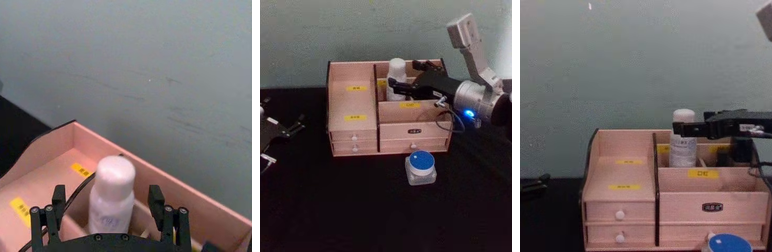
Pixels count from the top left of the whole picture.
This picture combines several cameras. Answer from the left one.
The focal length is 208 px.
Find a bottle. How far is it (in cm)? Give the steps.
Pixel: (112, 196)
Edges: (90, 194), (134, 196)
Size in pixels = √((134 − 90)² + (196 − 194)²) = 44 px
Actual size ≈ 4.2 cm
Distance from the camera = focal length × actual size ÷ size in pixels = 208 × 4.2 ÷ 44 = 19.9 cm
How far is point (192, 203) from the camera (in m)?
0.239
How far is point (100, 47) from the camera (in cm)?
37.1
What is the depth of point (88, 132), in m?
0.333
